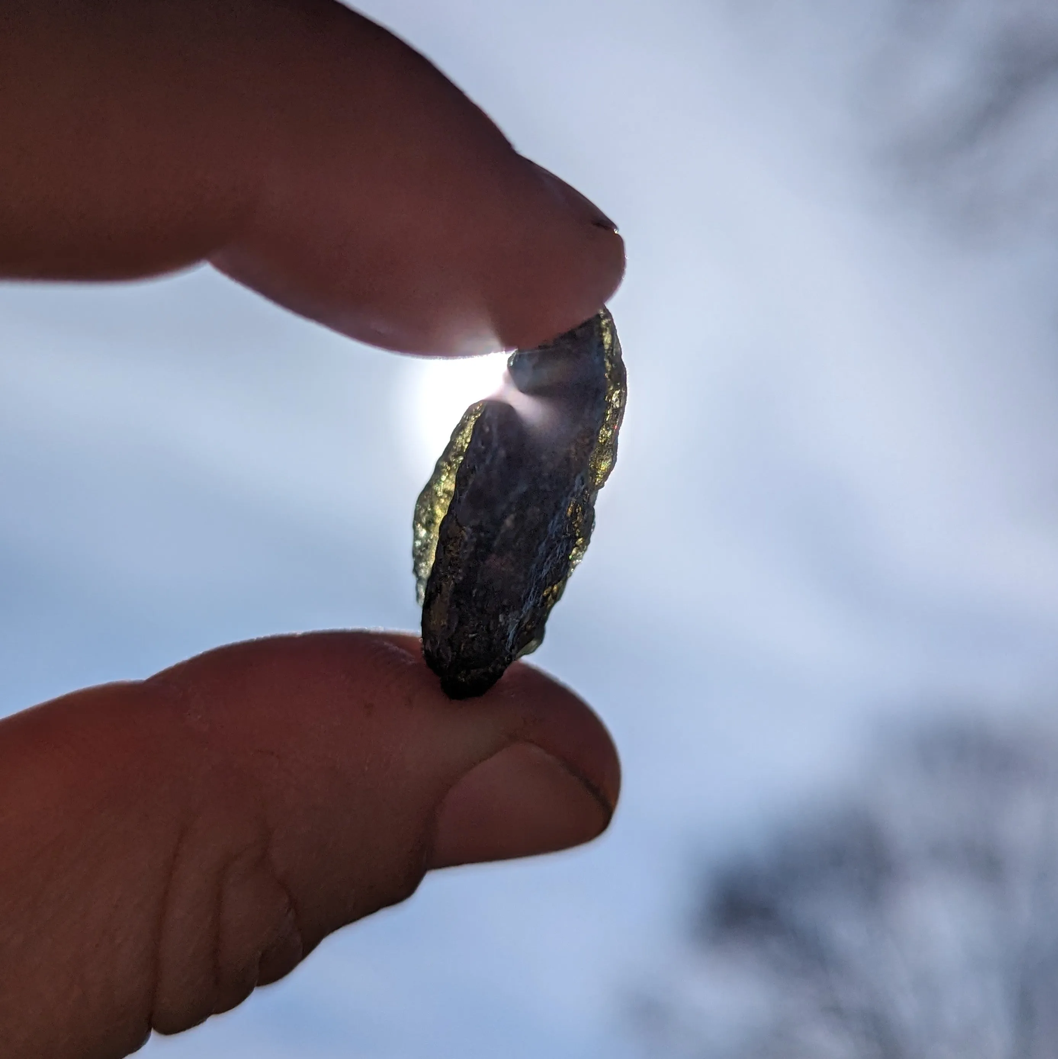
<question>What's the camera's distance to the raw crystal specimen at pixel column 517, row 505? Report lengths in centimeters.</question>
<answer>Roughly 8.5 centimeters.</answer>
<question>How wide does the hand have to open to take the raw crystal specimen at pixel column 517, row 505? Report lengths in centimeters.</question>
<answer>1.3 centimeters, roughly.</answer>
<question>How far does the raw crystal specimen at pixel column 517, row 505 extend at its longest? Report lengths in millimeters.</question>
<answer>About 31 millimeters.</answer>
